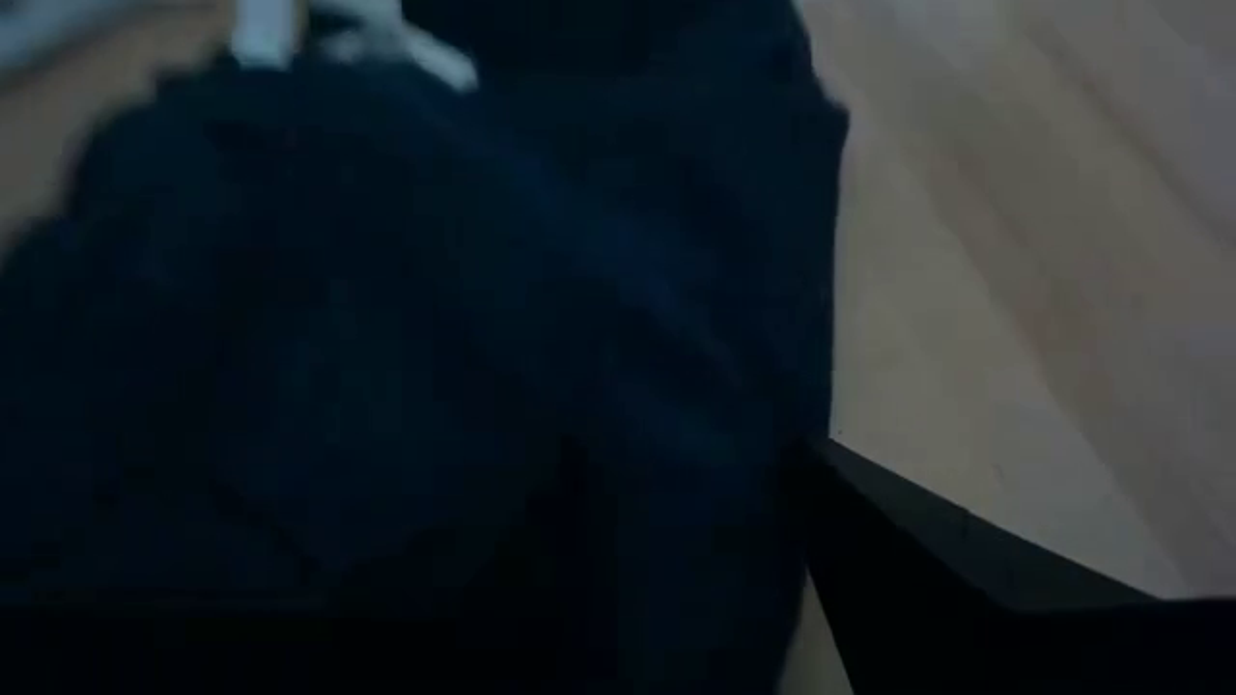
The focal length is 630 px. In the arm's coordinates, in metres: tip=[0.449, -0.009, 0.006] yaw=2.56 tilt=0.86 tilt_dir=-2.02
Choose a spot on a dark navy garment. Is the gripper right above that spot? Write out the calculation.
Dark navy garment: at (418, 319)
Spot straight below the gripper: (678, 463)
Error right in the picture ≈ -0.054 m
Error up in the picture ≈ 0.034 m
Picture right, in the arm's axes = (cos(yaw), sin(yaw)) = (cos(2.56), sin(2.56)) = (-0.836, 0.549)
Picture up, in the arm's axes = (-sin(yaw), cos(yaw)) = (-0.549, -0.836)
Move = error right × picture right + error up × picture up = -0.054 × (-0.836, 0.549) + 0.034 × (-0.549, -0.836) = (0.026, -0.058) m
New position = tip + move = (0.449, -0.009) + (0.026, -0.058) = (0.475, -0.067) m
Distance to move = √(0.026² + (-0.058)²) = 0.064 m
Lined up (within 0.02 m)? 0.064 ≥ 0.02, so no
